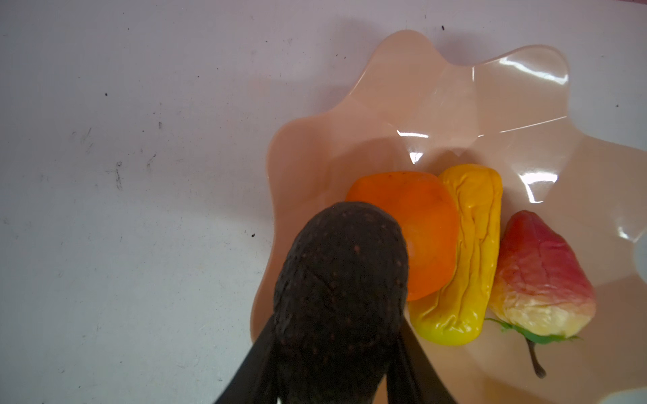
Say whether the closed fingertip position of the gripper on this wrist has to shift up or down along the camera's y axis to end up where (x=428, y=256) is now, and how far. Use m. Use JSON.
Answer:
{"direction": "up", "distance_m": 0.021}

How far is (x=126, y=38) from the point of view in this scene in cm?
20.0

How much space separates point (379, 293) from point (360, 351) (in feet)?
0.05

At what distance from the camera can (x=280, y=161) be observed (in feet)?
0.42

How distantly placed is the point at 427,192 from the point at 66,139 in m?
0.28

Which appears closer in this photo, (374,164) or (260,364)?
(260,364)

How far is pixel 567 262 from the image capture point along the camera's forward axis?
0.428ft

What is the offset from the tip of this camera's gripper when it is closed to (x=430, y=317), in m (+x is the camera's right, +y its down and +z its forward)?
(0.069, 0.021, 0.053)

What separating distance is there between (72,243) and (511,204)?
350 mm

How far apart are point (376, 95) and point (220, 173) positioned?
13.6cm

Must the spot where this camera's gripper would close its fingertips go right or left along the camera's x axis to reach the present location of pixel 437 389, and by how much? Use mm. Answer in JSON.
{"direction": "right", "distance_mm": 28}

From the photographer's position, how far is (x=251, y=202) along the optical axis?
0.619 ft

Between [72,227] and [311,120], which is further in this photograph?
[72,227]

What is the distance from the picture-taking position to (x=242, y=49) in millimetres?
204

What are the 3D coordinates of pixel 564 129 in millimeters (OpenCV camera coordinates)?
(166, -45, 156)

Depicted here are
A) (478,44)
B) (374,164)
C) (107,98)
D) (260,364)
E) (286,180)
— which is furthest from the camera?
(478,44)

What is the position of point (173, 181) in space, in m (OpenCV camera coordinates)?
(-0.126, -0.013, 0.187)

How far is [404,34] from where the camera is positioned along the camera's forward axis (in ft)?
0.44

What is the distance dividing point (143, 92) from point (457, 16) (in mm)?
298

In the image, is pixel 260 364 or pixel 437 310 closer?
pixel 260 364

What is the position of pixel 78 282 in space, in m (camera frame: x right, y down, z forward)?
(-0.191, 0.060, 0.174)

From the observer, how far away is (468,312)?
0.457 ft

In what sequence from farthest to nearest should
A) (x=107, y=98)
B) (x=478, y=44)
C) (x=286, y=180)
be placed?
(x=478, y=44), (x=107, y=98), (x=286, y=180)

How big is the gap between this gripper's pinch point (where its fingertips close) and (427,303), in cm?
8.8

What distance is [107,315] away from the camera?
6.80 inches

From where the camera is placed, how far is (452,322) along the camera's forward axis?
14.1 centimetres
